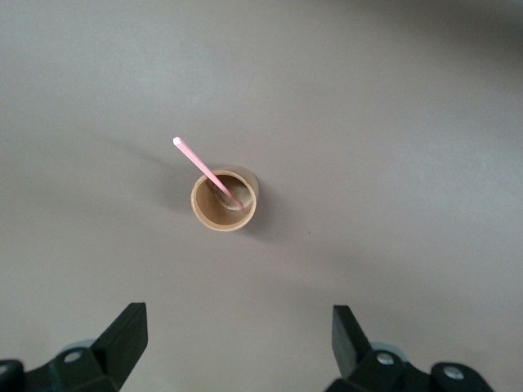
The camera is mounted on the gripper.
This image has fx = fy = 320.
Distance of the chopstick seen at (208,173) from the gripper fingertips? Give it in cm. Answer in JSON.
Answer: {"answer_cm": 25.6}
